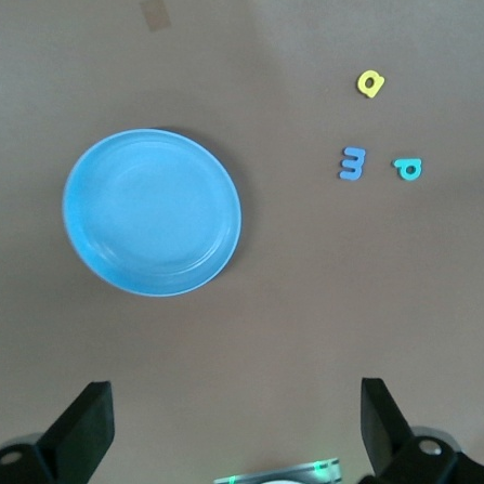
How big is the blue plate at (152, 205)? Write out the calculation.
Physical span ≈ 19.6 cm
Edge pixels: (72, 172), (232, 252)
Span in the image = √((232 - 72)² + (252 - 172)²) = 179 px
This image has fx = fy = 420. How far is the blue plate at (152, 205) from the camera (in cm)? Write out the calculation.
Depth = focal length × physical span / span in the image = 420 × 19.6 / 179 = 46.0 cm
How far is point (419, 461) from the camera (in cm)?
9.9
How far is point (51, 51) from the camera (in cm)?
43.3
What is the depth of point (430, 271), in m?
0.535
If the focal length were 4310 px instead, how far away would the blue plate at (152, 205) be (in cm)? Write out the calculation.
Depth = focal length × physical span / span in the image = 4310 × 19.6 / 179 = 471.9 cm
